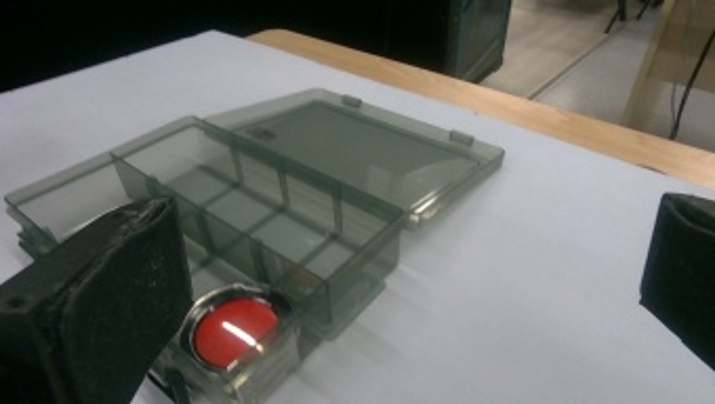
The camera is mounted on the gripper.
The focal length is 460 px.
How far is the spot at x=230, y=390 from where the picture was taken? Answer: 0.189 m.
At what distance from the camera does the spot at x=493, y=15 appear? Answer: 1.917 m.
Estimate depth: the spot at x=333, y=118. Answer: 0.423 m.
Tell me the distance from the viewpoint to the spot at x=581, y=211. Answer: 0.311 m.
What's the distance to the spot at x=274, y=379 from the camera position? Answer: 0.211 m.
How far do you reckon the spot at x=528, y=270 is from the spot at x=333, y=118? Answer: 0.230 m.
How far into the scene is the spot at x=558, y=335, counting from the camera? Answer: 0.231 m.
